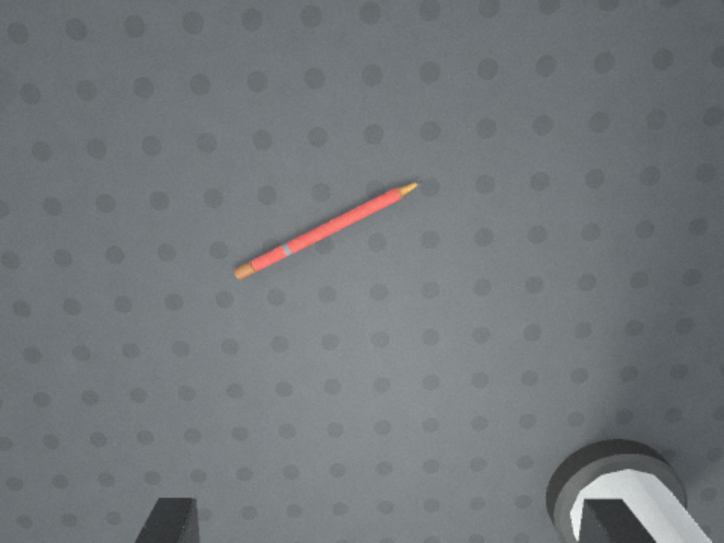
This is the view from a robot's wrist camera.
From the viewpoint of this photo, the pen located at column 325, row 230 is 36 centimetres away.
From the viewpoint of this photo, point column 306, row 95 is 34 centimetres away.
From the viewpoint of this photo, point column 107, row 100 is 34 centimetres away.
